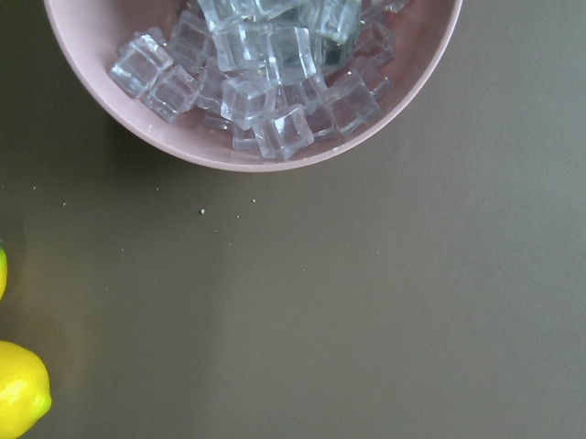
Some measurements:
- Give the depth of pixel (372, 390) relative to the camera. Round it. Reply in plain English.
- Estimated at 32 cm.
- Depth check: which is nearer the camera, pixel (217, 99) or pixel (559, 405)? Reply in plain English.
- That's pixel (217, 99).
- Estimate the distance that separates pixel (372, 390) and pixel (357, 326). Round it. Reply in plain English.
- It comes to 5 cm.
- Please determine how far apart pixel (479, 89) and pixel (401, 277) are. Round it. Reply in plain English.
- About 14 cm, straight-line.
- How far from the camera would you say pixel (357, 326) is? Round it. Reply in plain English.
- Roughly 31 cm from the viewpoint.
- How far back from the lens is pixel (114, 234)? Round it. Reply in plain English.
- Close to 31 cm.
